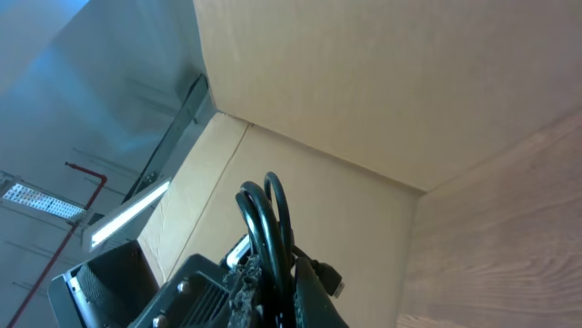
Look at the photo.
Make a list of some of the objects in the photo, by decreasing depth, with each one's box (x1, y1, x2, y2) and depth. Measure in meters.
1. fluorescent ceiling light: [2, 182, 85, 221], 3.168 m
2. brown cardboard panel: [175, 126, 419, 327], 1.003 m
3. brown cardboard panel: [138, 114, 248, 284], 0.984 m
4. brown cardboard panel: [194, 0, 582, 190], 0.623 m
5. brown cardboard panel: [398, 111, 582, 328], 0.579 m

